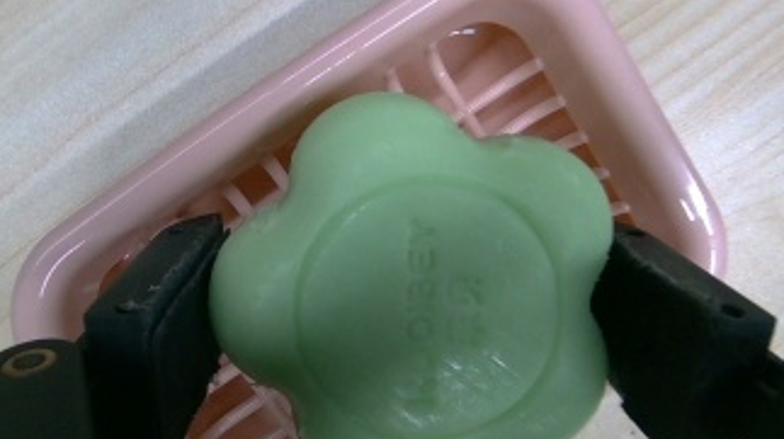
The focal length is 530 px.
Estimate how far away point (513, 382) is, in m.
0.076
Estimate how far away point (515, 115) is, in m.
0.119
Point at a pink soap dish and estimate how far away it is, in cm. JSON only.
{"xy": [493, 40], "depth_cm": 11.7}
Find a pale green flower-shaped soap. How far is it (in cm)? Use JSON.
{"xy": [404, 282], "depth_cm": 7.3}
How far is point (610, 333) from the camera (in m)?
0.085
